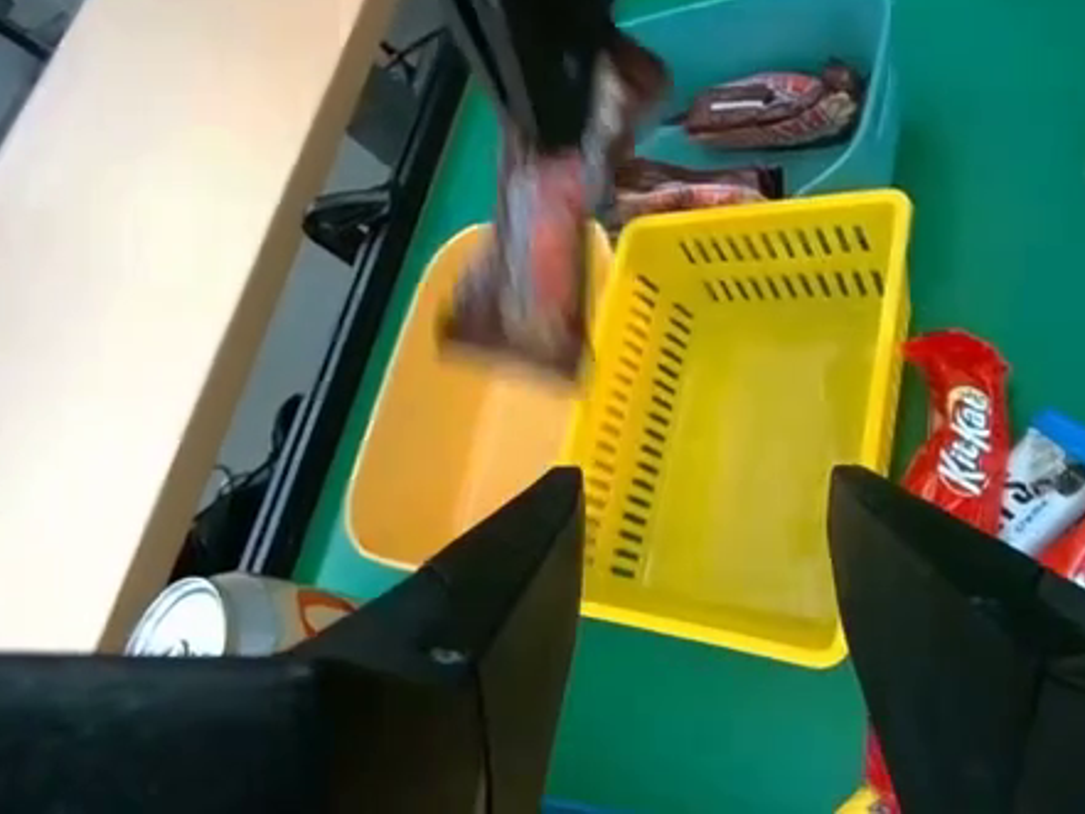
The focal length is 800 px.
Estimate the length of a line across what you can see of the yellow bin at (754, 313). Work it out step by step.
Physical span ~ 15.2 cm
Edge pixels: (685, 638), (784, 202)
Apparent span = sqrt((784 - 685)**2 + (638 - 202)**2) = 447 px
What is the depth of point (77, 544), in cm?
53.1
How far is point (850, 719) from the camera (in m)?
0.257
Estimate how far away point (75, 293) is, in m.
0.718
